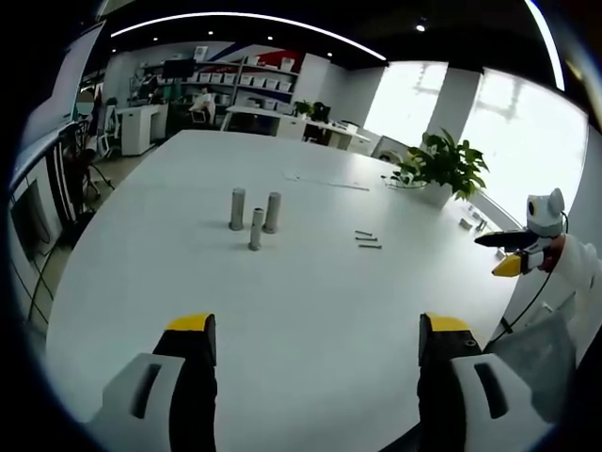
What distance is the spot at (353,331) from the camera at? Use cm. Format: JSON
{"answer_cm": 21.2}
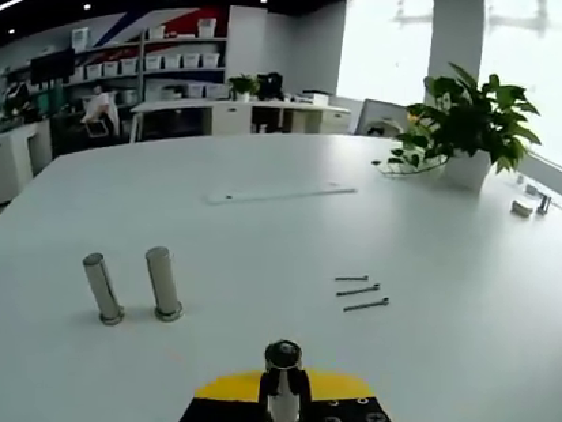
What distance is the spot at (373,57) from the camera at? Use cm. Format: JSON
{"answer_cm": 325.9}
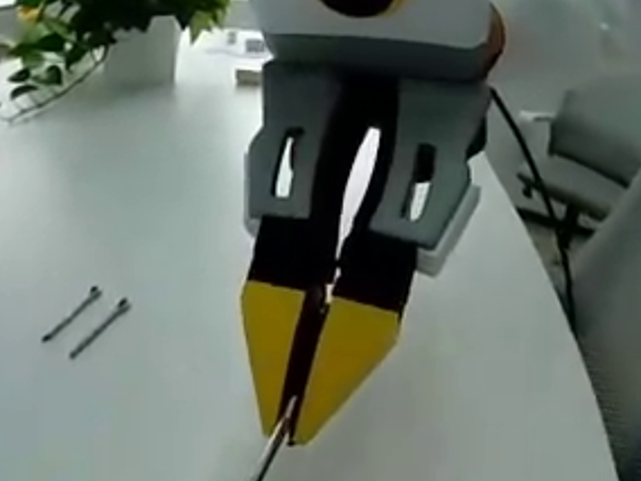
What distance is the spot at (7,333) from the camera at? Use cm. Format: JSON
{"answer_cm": 22.2}
